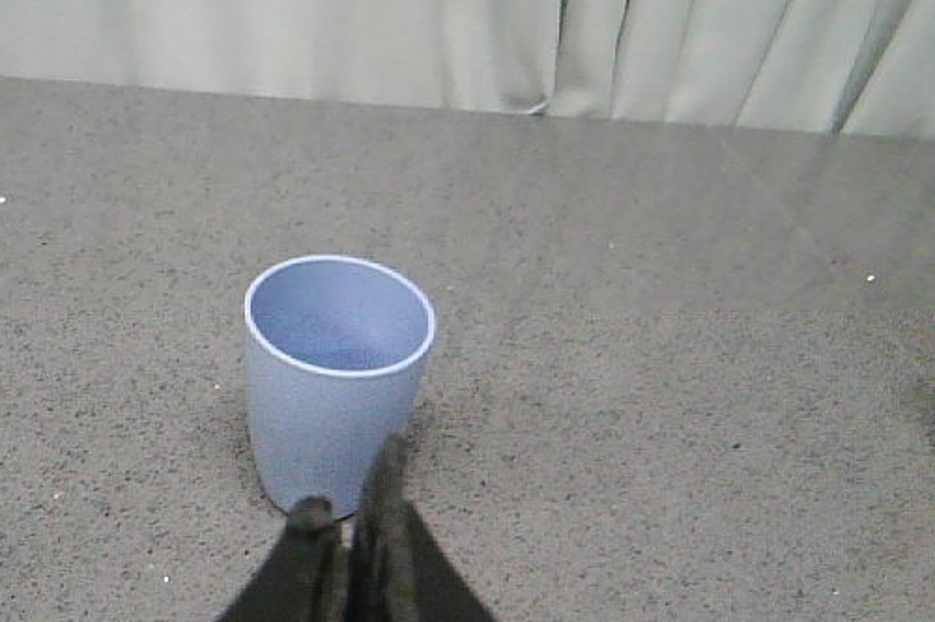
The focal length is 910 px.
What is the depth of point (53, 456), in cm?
43.2
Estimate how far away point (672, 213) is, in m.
0.680
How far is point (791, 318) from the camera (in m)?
0.596
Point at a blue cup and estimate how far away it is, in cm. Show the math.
Pixel: (339, 331)
Opposite edges: (340, 256), (340, 516)
Apparent size = 516 - 256 = 260 px
Physical size: about 11.5 cm
Depth = focal length * physical size / apparent size = 910 * 11.5 / 260 = 40.2 cm
